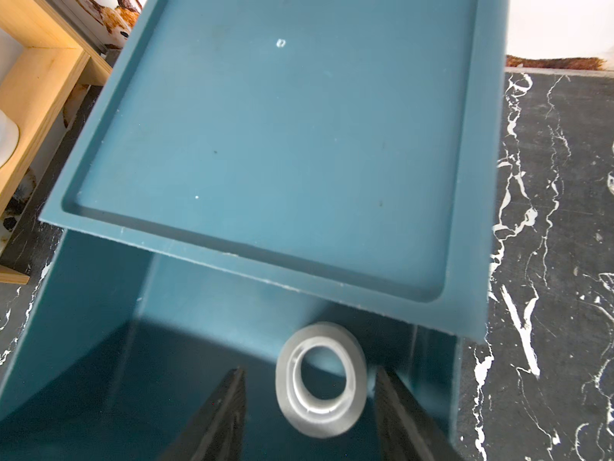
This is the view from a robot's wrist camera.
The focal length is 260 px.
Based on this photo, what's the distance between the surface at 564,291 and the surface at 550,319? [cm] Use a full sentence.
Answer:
Going straight from the surface at 564,291 to the surface at 550,319 covers 3.2 centimeters.
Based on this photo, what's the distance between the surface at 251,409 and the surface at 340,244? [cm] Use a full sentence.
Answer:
Going straight from the surface at 251,409 to the surface at 340,244 covers 11.1 centimeters.
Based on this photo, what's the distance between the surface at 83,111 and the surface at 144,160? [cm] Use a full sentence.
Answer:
Going straight from the surface at 83,111 to the surface at 144,160 covers 54.2 centimeters.
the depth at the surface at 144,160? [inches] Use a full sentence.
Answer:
The surface at 144,160 is at a depth of 4.9 inches.
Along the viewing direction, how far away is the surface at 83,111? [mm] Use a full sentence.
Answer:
Measured from the camera, the surface at 83,111 is 501 millimeters away.
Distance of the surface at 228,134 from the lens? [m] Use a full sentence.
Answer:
The z-distance from the camera to the surface at 228,134 is 0.118 meters.
